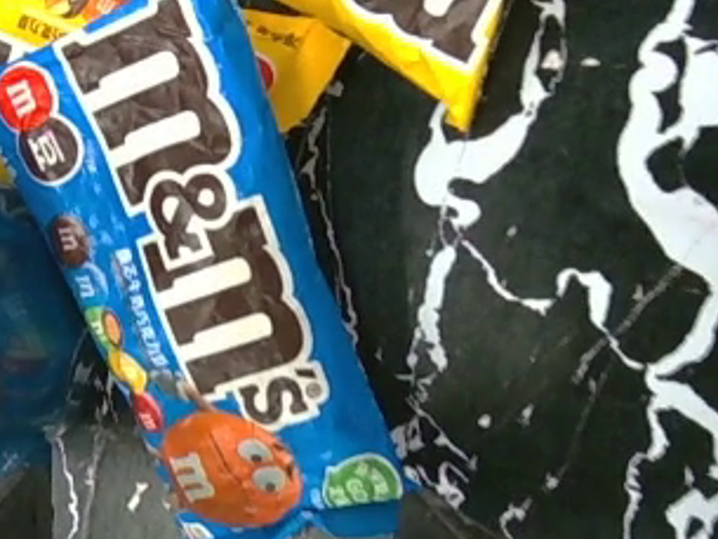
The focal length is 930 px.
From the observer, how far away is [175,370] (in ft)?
0.598

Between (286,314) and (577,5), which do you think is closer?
(286,314)

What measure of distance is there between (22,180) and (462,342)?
0.097 m

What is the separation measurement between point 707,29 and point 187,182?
102mm

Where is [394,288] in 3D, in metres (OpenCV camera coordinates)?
(0.007, 0.005, 0.205)

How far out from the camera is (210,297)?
177 millimetres

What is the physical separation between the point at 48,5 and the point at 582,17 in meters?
0.115

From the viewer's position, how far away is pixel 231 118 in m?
0.171

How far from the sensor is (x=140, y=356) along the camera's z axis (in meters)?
0.184

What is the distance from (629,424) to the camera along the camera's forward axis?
0.190m

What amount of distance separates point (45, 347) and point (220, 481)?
47 mm

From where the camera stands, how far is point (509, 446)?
197mm

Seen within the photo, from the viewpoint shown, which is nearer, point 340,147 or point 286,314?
point 286,314

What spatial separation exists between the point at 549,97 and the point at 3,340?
0.119 meters

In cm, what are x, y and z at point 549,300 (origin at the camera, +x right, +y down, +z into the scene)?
(3.8, 0.7, 19.6)

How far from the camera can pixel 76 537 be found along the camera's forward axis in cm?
22.5

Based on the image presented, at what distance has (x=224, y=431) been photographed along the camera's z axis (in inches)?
7.26

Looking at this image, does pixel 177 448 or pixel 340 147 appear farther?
pixel 340 147

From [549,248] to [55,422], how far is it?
0.114 metres

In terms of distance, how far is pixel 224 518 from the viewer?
19.6 centimetres

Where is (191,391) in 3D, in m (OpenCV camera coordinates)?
(-0.034, 0.025, 0.183)
